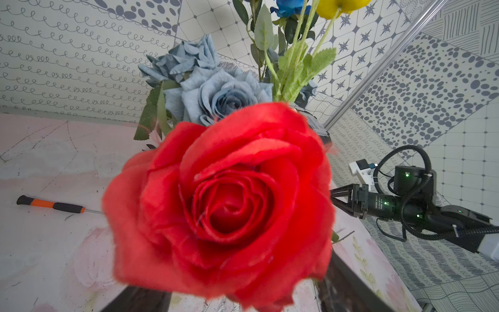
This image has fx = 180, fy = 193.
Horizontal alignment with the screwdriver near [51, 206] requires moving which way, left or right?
left
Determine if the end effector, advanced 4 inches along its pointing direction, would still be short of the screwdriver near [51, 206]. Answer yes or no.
yes
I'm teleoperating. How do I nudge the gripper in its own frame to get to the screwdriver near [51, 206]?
left 14.2 inches, then down 5.6 inches, then forward 7.2 inches
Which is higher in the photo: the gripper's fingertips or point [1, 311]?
the gripper's fingertips
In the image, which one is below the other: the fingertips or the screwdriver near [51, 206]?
the fingertips
